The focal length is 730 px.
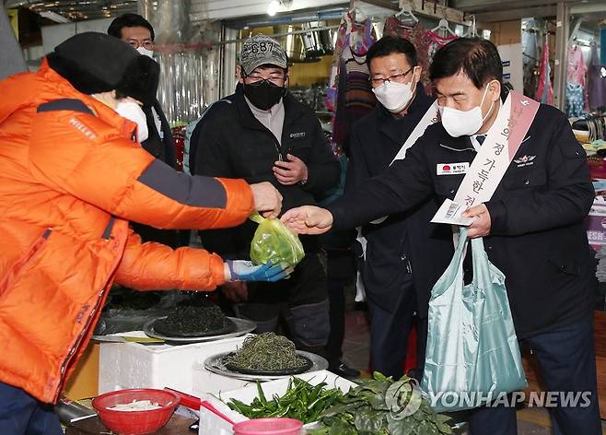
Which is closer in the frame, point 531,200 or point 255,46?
point 531,200

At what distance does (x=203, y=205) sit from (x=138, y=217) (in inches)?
7.3

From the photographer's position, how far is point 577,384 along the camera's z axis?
9.01 ft

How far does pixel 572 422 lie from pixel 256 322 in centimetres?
159

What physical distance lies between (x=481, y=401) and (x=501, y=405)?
440 mm

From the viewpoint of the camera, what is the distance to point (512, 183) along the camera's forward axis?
2.73m

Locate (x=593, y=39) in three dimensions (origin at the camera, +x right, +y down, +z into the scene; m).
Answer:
(2.66, -1.63, 6.70)

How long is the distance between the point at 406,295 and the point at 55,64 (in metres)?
2.06

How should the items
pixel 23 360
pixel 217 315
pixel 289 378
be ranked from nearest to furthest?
1. pixel 23 360
2. pixel 289 378
3. pixel 217 315

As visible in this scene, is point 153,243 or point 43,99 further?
point 153,243

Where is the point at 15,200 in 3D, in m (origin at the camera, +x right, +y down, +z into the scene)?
(-0.77, -0.05, 1.97)

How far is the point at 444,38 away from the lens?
5.66m

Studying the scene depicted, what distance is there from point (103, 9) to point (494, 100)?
17.0 feet

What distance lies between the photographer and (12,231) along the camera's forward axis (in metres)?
1.97

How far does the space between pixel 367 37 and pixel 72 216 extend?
3.47m

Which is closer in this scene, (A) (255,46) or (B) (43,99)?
(B) (43,99)

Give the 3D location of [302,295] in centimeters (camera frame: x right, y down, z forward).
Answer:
(0, 40, 381)

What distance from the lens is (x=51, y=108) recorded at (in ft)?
6.43

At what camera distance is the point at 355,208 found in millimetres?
3057

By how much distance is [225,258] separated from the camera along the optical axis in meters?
3.76

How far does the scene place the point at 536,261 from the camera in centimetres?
272

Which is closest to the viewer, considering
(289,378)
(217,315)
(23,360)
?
(23,360)

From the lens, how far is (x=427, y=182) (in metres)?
3.09
